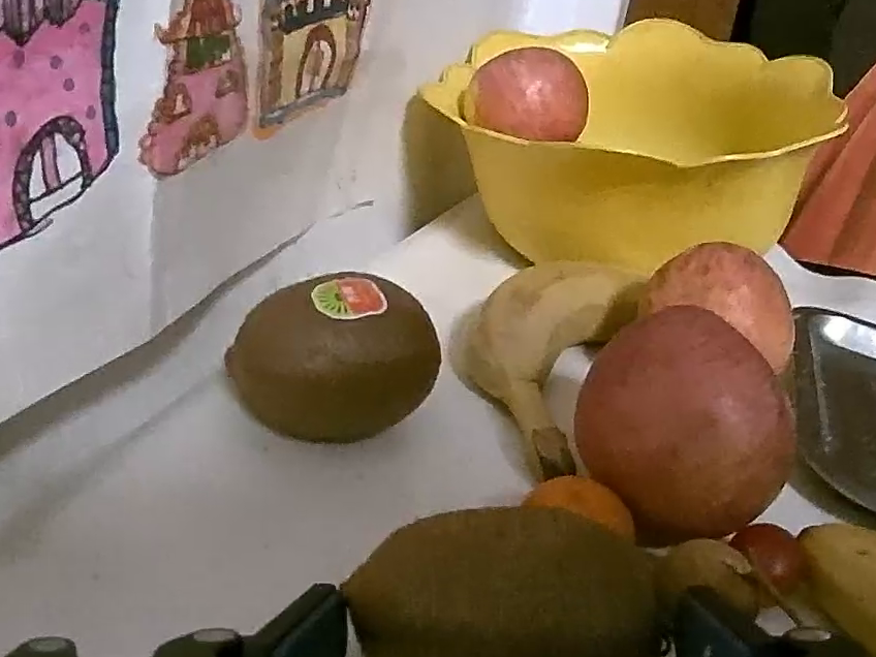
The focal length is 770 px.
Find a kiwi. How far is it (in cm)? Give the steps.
Position in the image: (335, 356)
Edges: (242, 402), (427, 314)
Size in the image = √((427 - 242)² + (402 - 314)²) = 205 px
True size ≈ 6.1 cm
Depth = focal length · true size / size in the image = 770 · 6.1 / 205 = 22.9 cm
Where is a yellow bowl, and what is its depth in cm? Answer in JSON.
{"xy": [701, 133], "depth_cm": 44.1}
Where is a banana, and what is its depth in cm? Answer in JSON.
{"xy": [546, 310], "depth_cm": 29.2}
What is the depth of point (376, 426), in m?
0.231
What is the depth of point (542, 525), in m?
0.153
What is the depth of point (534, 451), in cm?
24.8
